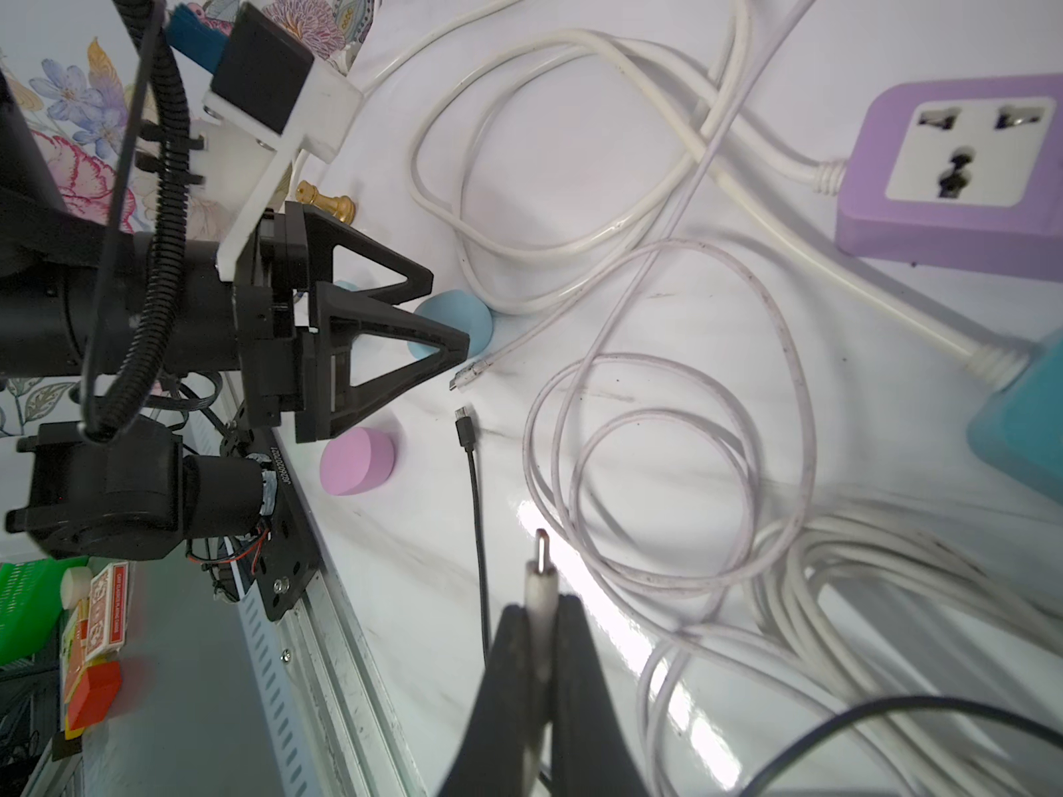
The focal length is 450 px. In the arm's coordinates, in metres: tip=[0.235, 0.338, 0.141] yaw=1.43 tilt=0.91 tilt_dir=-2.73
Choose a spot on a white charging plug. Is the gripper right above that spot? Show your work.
White charging plug: at (538, 576)
Spot straight below the gripper: (676, 580)
Error right in the image ≈ 0.009 m (measured parallel to the ground, though from here the point appears left of the landing spot)
Error up in the image ≈ 0.012 m
Image right, in the arm's axes = (cos(yaw), sin(yaw)) = (cos(1.43), sin(1.43)) = (0.140, 0.990)
Image up, in the arm's axes = (-sin(yaw), cos(yaw)) = (-0.990, 0.140)
Move = error right × image right + error up × image up = 0.009 × (0.140, 0.990) + 0.012 × (-0.990, 0.140) = (-0.011, 0.011) m
Target = tip + move = (0.235, 0.338) + (-0.011, 0.011) = (0.224, 0.349) m
Length of the move = √((-0.011)² + 0.011²) = 0.016 m
Lined up (within 0.02 m)? 0.016 < 0.02, so yes
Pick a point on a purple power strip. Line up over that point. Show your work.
Purple power strip: at (1004, 180)
Spot straight below the gripper: (676, 580)
Error right in the image ≈ 0.117 m
Error up in the image ≈ 0.118 m
Image right, in the arm's axes = (cos(yaw), sin(yaw)) = (cos(1.43), sin(1.43)) = (0.140, 0.990)
Image up, in the arm's axes = (-sin(yaw), cos(yaw)) = (-0.990, 0.140)
Move = error right × image right + error up × image up = 0.117 × (0.140, 0.990) + 0.118 × (-0.990, 0.140) = (-0.100, 0.132) m
Target = tip + move = (0.235, 0.338) + (-0.100, 0.132) = (0.135, 0.470) m
Length of the move = √((-0.100)² + 0.132²) = 0.166 m
Lined up before moving (within 0.02 m)? 0.166 ≥ 0.02, so no
